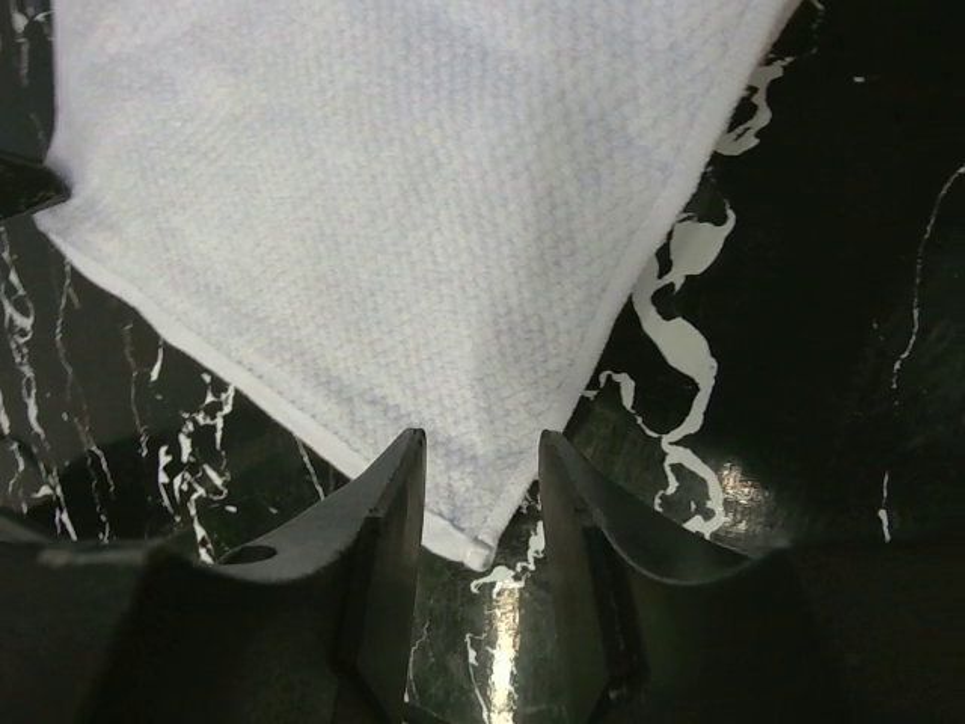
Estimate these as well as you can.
Q1. How far the fingers are from the towel at pixel (389, 211)? Roughly is fine.
A1. ~8 cm.

